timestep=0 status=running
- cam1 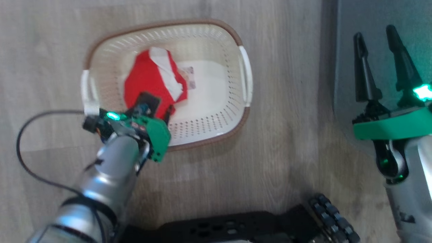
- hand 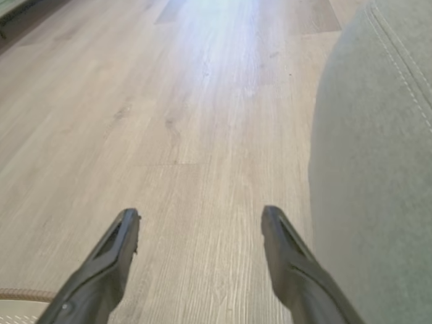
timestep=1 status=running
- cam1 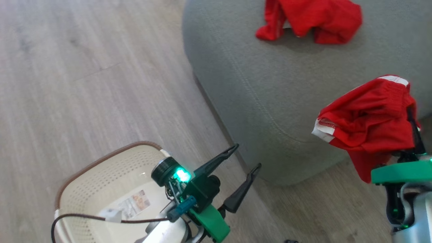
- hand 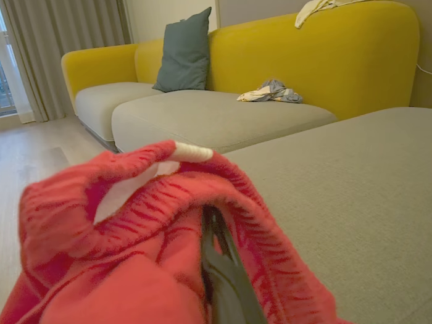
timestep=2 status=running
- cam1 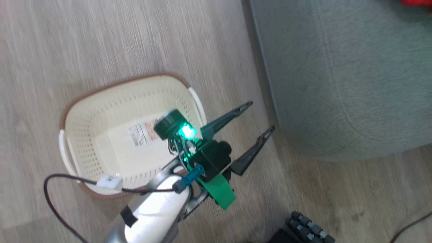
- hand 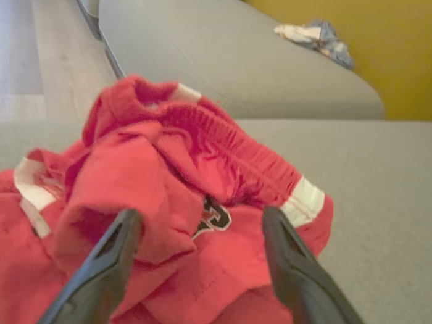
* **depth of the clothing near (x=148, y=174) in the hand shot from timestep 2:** 12.3 cm
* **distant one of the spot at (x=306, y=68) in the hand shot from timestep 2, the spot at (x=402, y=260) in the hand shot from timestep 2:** The spot at (x=306, y=68) in the hand shot from timestep 2
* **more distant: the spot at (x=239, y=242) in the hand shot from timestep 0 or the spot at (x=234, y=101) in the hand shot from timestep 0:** The spot at (x=234, y=101) in the hand shot from timestep 0
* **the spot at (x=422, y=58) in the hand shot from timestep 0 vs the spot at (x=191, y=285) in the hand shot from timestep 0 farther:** The spot at (x=191, y=285) in the hand shot from timestep 0
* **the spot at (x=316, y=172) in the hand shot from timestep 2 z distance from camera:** 39.4 cm
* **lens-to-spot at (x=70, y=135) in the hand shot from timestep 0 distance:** 81.3 cm
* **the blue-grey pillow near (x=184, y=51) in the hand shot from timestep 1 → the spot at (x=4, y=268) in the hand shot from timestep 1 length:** 138.2 cm
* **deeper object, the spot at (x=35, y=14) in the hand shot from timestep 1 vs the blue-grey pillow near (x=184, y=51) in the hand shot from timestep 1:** The spot at (x=35, y=14) in the hand shot from timestep 1
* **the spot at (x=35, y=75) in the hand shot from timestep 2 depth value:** 109.1 cm
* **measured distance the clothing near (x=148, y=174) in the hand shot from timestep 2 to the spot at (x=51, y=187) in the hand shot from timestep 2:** 6.5 cm
